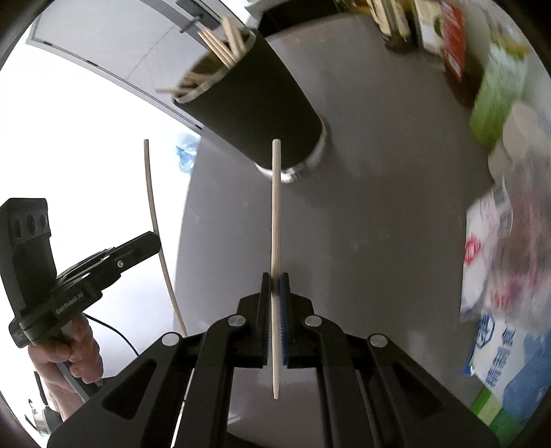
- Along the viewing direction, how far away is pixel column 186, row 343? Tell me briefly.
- Measured from the camera, pixel column 186, row 343 is 2.7 in away.
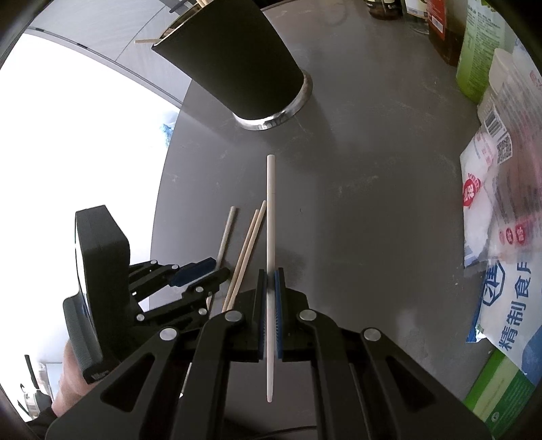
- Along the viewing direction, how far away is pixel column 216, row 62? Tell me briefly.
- Measured from the camera, pixel column 216, row 62 is 5.5 in away.
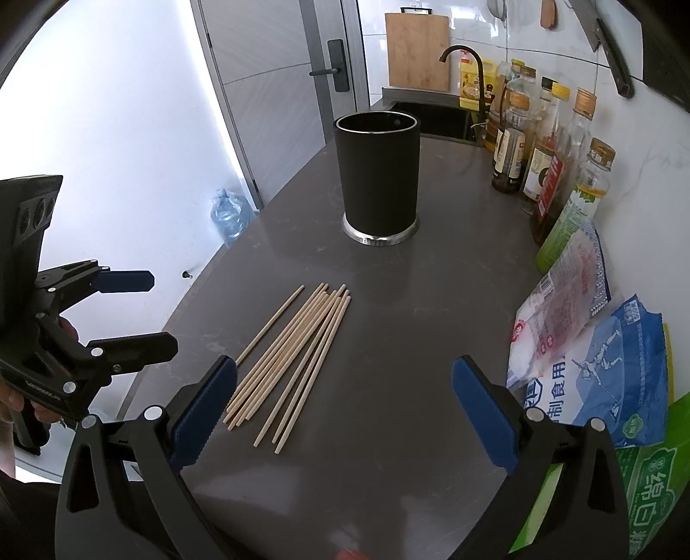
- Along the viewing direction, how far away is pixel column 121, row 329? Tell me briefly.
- Measured from the camera, pixel column 121, row 329 is 42.7 in away.
